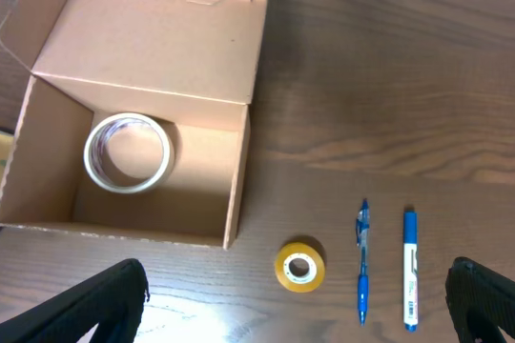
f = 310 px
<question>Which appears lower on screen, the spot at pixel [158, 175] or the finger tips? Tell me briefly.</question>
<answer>The finger tips are lower in the frame.</answer>
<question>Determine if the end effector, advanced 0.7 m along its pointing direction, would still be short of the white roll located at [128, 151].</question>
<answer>No</answer>
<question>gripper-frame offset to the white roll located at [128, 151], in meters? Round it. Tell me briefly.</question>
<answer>You'd move 0.20 m left, 0.06 m down and 0.26 m forward.</answer>
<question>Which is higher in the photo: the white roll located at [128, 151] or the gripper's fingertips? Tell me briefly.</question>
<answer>The white roll located at [128, 151] is higher in the photo.</answer>
